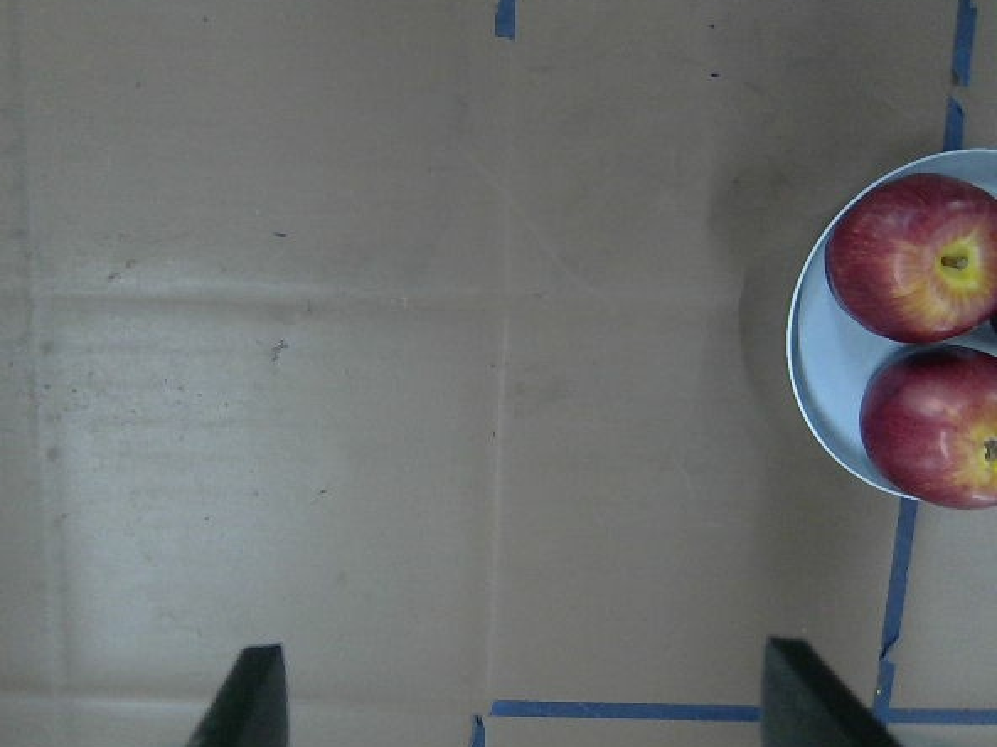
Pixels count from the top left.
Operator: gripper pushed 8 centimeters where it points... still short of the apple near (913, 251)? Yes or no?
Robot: Yes.
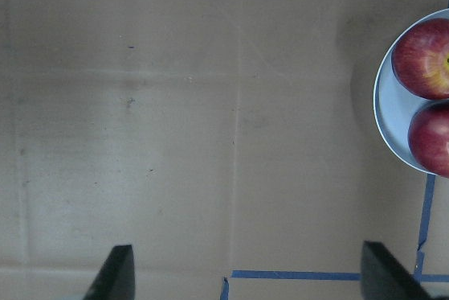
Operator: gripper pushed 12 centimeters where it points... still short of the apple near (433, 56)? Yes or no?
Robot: Yes.
